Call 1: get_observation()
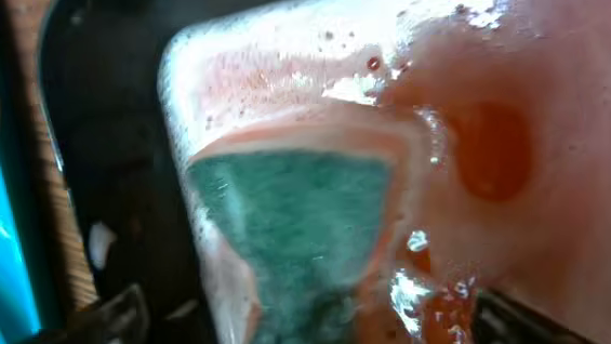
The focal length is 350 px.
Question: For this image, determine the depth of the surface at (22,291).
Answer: 17cm

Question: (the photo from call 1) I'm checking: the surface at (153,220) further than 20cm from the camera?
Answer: no

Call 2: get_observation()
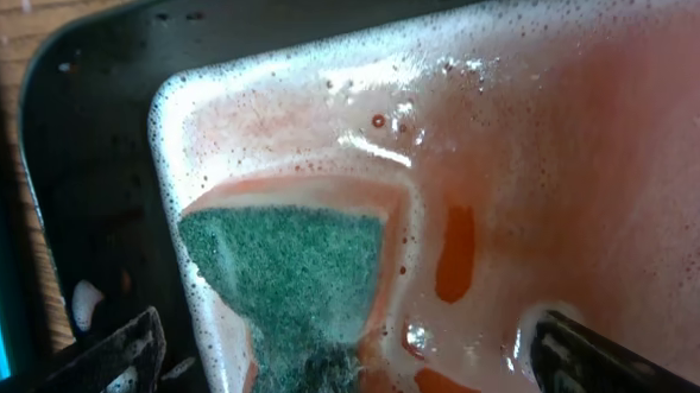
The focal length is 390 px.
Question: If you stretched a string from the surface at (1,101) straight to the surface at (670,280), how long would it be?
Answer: 22cm

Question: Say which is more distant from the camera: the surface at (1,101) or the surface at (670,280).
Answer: the surface at (1,101)

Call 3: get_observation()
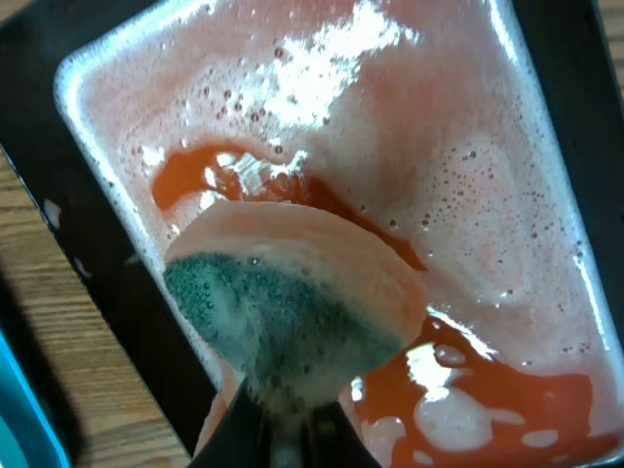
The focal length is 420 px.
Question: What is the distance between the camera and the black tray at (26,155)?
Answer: 15cm

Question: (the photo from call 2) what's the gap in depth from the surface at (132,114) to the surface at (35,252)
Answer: 5cm

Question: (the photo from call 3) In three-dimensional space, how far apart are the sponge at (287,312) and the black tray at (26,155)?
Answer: 13cm

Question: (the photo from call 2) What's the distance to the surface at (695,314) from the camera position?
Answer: 9cm

